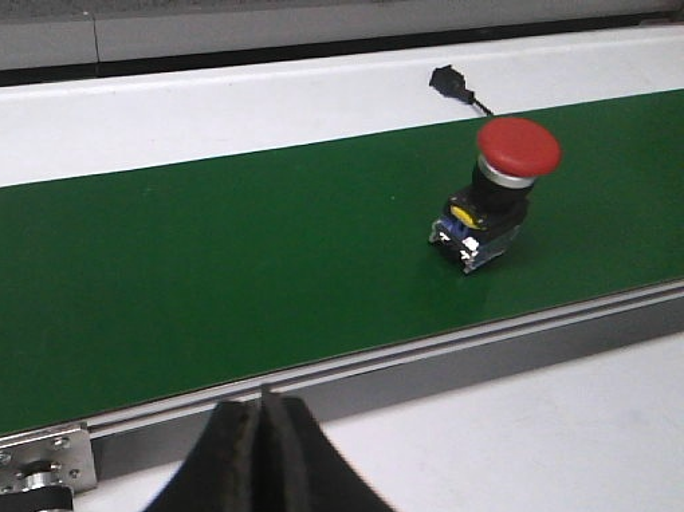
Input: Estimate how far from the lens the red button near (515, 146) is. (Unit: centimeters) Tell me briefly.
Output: From the viewpoint of this photo, the red button near (515, 146) is 29.3 centimeters away.
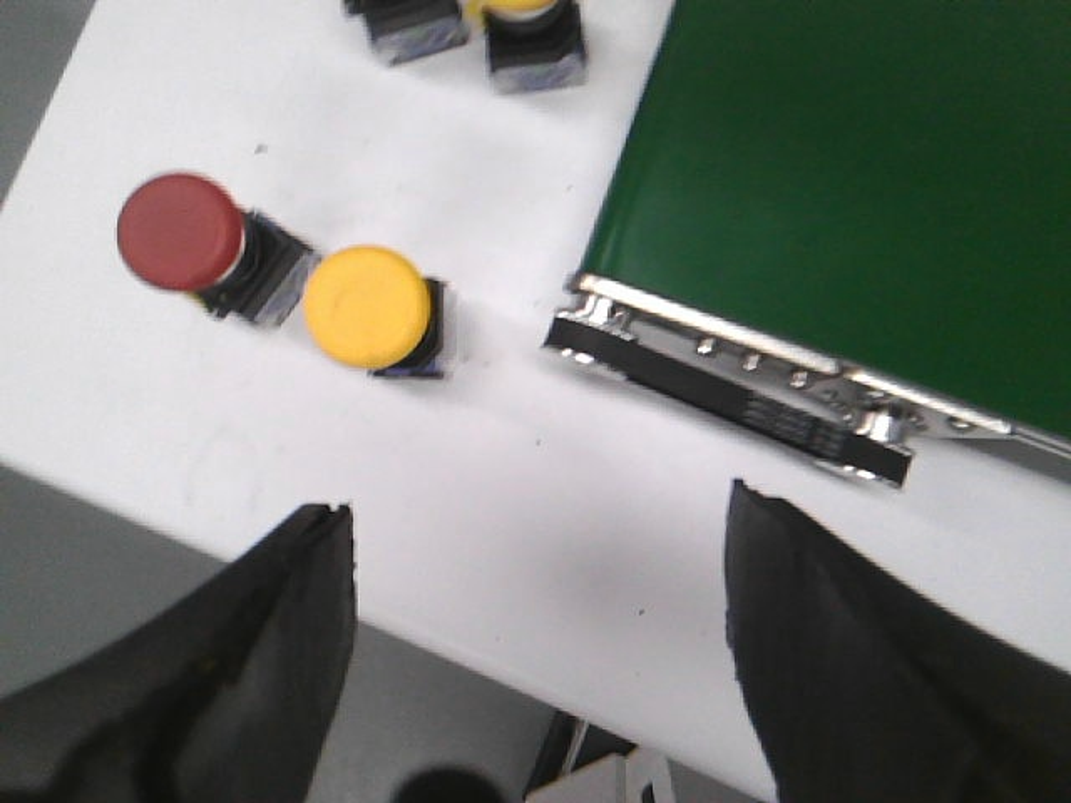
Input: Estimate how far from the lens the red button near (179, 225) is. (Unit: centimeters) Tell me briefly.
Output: From the viewpoint of this photo, the red button near (179, 225) is 25.0 centimeters away.
